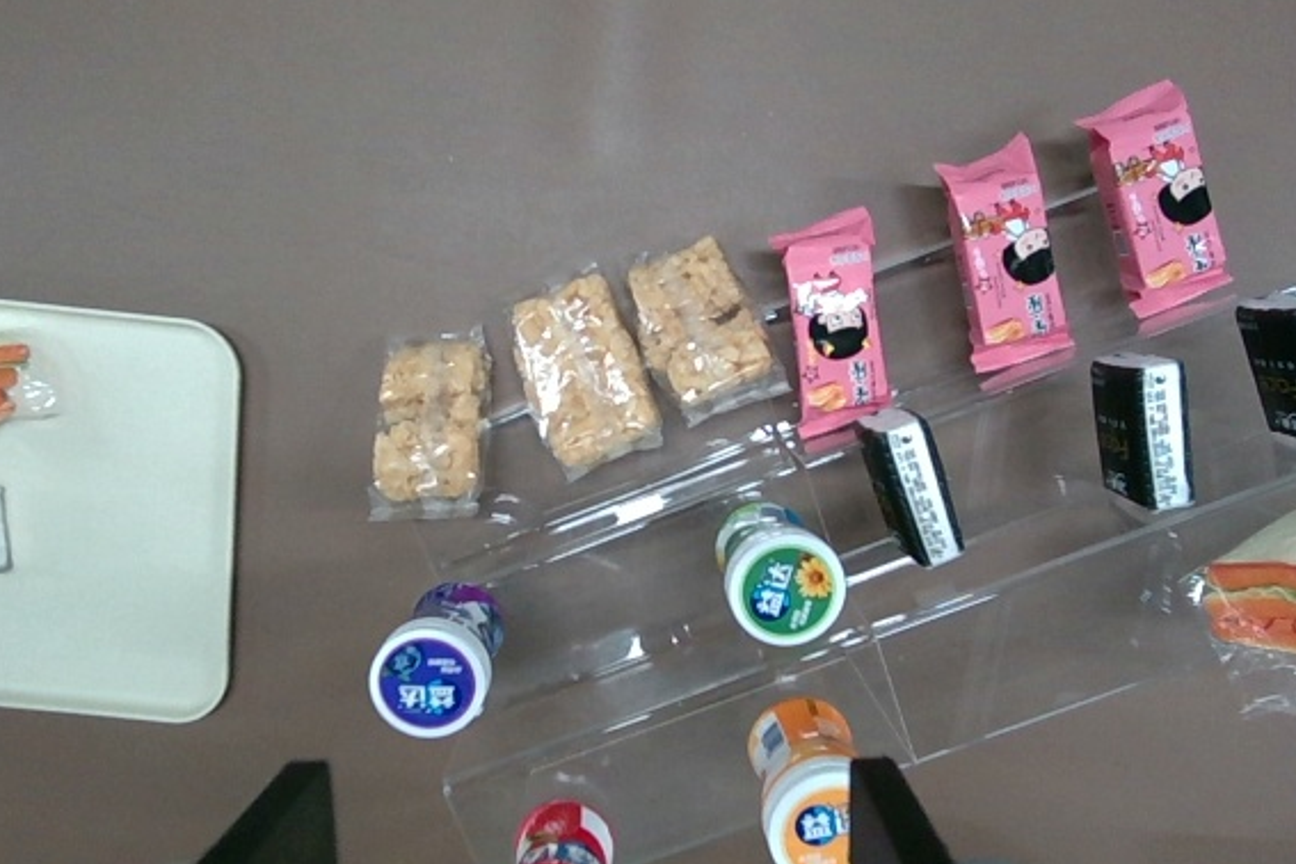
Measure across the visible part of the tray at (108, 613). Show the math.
True span ≈ 26.9 cm
Edge pixels: (62, 712), (78, 308)
Span in pixels = √((78 − 62)² + (712 − 308)²) = 404 px
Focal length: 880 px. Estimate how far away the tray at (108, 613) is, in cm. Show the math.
Distance = focal length × true span / span in pixels = 880 × 26.9 / 404 = 58.6 cm
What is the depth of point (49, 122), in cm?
53.3
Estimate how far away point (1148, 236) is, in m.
0.49
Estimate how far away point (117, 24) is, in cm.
52.5
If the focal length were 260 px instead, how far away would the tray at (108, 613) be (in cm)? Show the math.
Distance = focal length × true span / span in pixels = 260 × 26.9 / 404 = 17.3 cm
